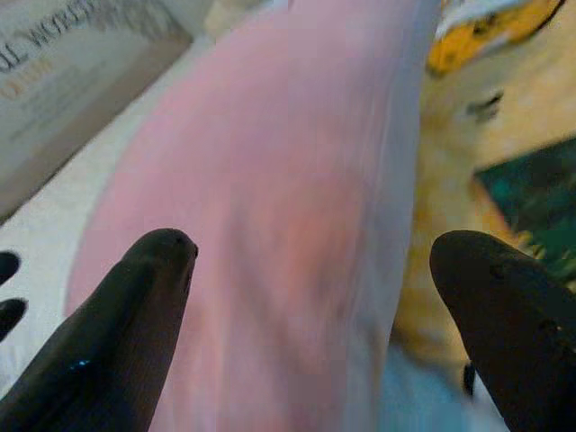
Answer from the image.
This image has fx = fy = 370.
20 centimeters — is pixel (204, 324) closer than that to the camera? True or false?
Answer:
true
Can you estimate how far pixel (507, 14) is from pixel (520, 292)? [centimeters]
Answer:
43.8 centimeters
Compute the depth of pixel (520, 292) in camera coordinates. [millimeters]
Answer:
67 millimeters
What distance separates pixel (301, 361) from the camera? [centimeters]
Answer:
13.1 centimeters
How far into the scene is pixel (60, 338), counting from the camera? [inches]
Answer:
2.4 inches
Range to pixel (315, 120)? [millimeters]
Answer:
185 millimeters
